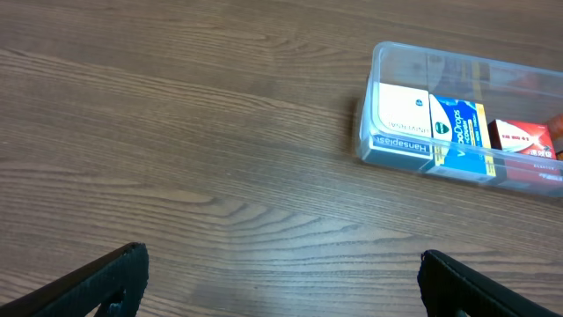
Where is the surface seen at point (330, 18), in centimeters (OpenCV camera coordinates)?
(8.4, -24.7, 50.0)

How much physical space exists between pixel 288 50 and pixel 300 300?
1.192 feet

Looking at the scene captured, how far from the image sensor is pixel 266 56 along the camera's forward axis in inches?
17.83

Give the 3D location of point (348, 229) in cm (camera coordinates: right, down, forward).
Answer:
(8.2, 8.7, 35.3)

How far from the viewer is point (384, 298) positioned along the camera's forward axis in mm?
324

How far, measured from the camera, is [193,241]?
0.333 m

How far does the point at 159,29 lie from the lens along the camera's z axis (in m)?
0.460

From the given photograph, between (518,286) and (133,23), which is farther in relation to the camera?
(133,23)

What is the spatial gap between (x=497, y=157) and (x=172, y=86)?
42.7 cm

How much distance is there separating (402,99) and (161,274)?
0.372 metres

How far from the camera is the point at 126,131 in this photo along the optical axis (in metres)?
0.382

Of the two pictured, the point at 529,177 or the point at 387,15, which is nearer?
the point at 529,177

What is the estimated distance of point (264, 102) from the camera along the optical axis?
418 mm

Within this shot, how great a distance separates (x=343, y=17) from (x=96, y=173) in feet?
1.511

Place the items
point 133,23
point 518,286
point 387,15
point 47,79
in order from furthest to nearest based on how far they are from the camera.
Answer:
point 387,15 → point 133,23 → point 47,79 → point 518,286

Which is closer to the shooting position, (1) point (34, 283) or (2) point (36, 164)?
(1) point (34, 283)

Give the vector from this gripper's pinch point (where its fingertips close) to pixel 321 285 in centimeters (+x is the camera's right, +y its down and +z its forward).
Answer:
(4.5, 11.0, 22.9)

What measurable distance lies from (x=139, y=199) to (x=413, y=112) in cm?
37.0

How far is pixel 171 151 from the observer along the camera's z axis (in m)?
0.376

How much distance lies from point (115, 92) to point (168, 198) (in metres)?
0.182

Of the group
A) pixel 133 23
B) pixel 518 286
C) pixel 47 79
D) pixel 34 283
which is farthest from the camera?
pixel 133 23

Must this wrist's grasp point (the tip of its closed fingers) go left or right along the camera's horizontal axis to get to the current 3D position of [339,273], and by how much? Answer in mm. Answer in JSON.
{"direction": "right", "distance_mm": 68}

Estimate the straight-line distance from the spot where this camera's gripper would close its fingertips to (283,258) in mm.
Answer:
252

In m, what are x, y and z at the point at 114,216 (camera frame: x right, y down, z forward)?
(-0.199, 0.067, 0.336)

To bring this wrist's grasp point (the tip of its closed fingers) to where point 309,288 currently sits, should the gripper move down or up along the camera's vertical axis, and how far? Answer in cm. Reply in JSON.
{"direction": "down", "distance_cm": 11.2}

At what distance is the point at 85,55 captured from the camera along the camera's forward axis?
16.84 inches

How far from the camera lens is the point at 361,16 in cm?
50.9
